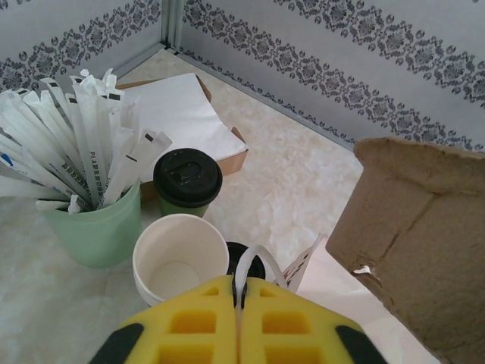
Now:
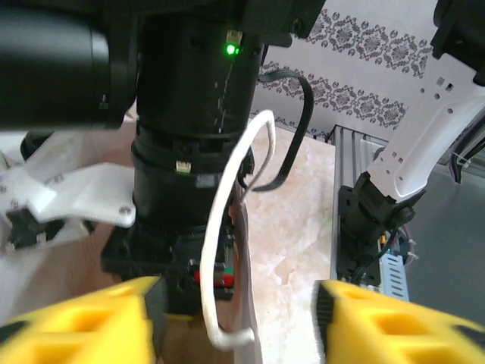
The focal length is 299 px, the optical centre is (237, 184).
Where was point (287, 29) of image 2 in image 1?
moved
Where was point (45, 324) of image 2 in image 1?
on the gripper
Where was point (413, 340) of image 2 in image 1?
on the gripper
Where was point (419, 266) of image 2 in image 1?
out of view
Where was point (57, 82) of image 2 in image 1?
out of view
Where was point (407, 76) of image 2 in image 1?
out of view
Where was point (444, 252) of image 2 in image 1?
out of view
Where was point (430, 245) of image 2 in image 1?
out of view
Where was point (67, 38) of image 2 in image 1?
out of view
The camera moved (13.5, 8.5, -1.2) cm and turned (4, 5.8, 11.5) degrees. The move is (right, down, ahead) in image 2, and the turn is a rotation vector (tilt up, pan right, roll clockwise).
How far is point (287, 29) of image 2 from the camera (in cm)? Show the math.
Match in image 1: it moved, so can't triangulate
Depth by eye ~ 10.4 cm
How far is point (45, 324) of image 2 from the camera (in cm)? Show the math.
Match in image 1: it moves with the camera, so can't triangulate
Depth by eye ~ 6.2 cm
